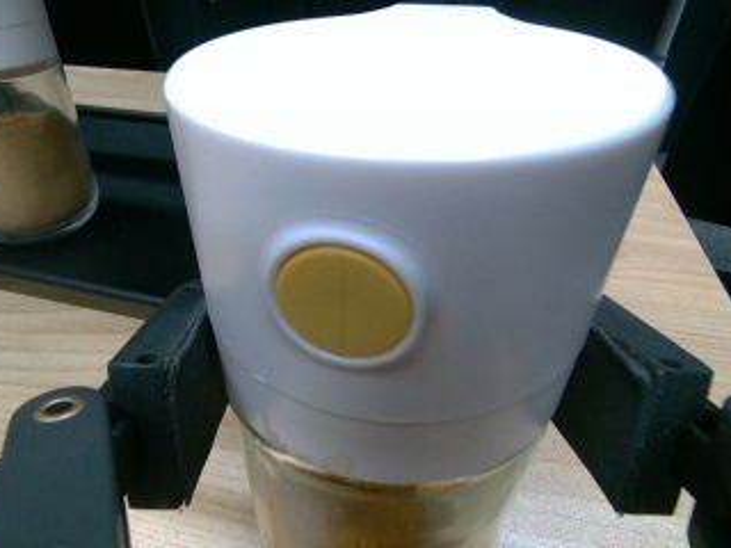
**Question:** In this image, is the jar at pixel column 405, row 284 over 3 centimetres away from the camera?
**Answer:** yes

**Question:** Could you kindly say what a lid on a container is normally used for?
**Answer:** Closing and covering the container

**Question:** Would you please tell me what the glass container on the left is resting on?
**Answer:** It is resting in the black tray.

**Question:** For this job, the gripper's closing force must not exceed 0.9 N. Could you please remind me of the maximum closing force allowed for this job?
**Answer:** The maximum closing force allowed is 0.9 N.

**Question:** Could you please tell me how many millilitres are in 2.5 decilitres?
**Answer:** 250 millilitres

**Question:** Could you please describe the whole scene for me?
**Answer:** A black two-fingered gripper is holding a glass container with a white lid that has a yellow oval button on its front. To the left, another glass container holding a brown powder sits in a black tray. Everything is on a light wood-grain table against a dark background.

